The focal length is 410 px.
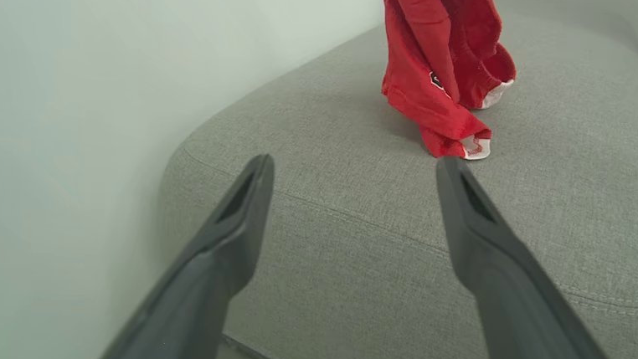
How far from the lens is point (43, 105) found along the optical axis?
15.04 inches

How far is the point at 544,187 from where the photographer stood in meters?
0.345

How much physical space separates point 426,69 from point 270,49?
354 mm

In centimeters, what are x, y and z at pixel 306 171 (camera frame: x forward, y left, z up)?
(40.1, 1.2, 0.7)

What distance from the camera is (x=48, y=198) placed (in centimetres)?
41.9

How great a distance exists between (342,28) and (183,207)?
537mm

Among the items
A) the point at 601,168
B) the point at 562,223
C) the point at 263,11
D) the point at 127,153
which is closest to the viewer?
the point at 562,223

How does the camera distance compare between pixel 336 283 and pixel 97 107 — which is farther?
pixel 97 107

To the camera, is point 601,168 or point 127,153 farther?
point 127,153

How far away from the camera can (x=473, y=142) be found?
14.71 inches

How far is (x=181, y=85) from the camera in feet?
1.685

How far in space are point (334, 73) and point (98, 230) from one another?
1.113 ft

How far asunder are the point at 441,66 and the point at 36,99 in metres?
0.364

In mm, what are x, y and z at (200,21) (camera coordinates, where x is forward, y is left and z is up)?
(501, 148, 197)

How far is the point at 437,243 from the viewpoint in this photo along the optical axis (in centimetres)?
33.7

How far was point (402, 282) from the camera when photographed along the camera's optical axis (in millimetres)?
347

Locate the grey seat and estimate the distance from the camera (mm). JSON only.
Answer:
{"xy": [360, 202], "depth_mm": 370}

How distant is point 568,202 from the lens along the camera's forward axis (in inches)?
13.10

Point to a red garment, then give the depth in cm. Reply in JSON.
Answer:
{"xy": [436, 1], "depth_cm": 32.8}
